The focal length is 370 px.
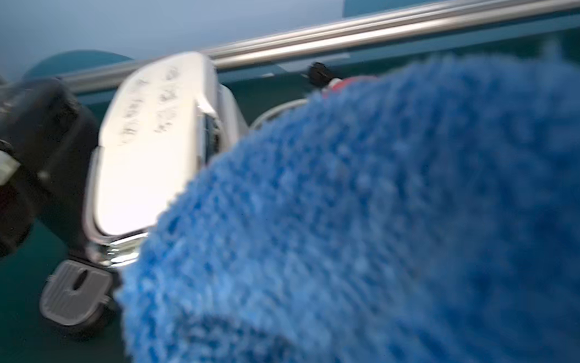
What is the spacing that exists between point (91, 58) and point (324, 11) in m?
0.474

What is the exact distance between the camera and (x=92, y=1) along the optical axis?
0.610 meters

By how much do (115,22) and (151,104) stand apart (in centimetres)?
46.5

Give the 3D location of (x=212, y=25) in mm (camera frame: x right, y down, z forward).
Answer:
(-139, -259, 628)

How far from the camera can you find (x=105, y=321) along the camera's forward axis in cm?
45.7

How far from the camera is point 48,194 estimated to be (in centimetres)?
38.0

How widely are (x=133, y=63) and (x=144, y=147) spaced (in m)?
0.521

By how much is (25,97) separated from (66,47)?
1.316 feet

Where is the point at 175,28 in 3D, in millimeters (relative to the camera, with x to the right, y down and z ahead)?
(-209, -260, 639)

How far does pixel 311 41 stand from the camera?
60.5cm

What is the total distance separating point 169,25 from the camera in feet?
2.083

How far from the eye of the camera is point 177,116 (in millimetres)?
269

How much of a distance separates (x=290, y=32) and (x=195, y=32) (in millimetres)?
175

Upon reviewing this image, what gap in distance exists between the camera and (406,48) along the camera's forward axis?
1.998 ft

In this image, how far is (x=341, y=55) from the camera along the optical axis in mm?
631

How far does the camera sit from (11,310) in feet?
1.651

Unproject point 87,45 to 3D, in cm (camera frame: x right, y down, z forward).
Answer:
(-40.5, -25.2, 68.2)
